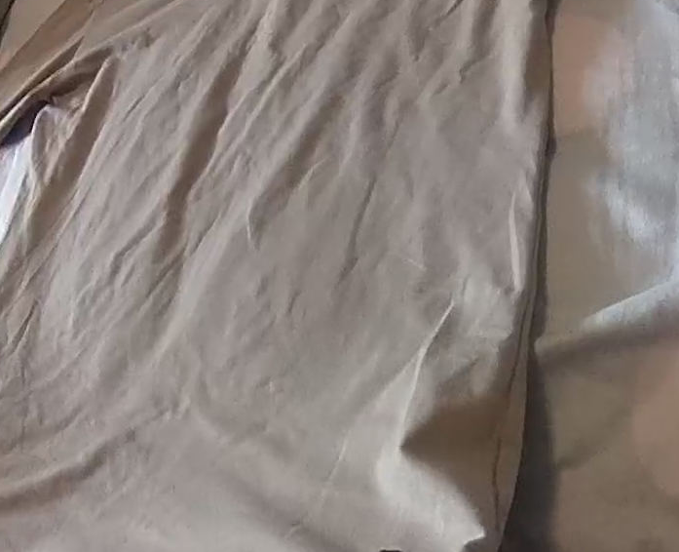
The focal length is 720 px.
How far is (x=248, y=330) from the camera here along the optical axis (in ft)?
1.067

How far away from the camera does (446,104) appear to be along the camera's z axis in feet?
1.069

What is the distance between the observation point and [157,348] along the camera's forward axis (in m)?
0.351

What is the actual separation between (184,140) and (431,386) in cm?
23.1

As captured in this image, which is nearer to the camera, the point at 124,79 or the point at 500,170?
the point at 500,170

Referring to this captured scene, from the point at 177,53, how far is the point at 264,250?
19.7 cm

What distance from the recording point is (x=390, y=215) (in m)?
0.313

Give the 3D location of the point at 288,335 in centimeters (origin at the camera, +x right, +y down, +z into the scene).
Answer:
(-2.2, 2.5, 31.2)

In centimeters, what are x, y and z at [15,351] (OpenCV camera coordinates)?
(-19.6, 3.7, 40.7)

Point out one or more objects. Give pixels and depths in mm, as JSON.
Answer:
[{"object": "beige long-sleeved shirt", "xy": [299, 212], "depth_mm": 340}]

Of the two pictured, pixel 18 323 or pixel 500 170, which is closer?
pixel 500 170

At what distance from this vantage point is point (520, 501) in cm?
23.5

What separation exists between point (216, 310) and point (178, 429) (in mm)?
57

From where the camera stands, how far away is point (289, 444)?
0.948 feet

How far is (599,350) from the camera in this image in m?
0.243

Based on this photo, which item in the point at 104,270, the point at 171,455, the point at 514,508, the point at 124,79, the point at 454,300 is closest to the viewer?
the point at 514,508

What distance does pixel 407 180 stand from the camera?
1.037 ft

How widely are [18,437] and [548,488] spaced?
0.286m
